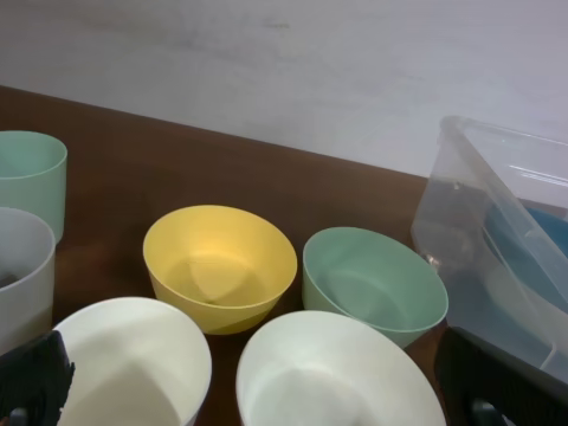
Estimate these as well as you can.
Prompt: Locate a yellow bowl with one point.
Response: (220, 266)

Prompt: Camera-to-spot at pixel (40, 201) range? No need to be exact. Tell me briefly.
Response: About 0.28 meters from the camera.

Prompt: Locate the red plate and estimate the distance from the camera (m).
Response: I can't answer that: there isn't a red plate in the photo.

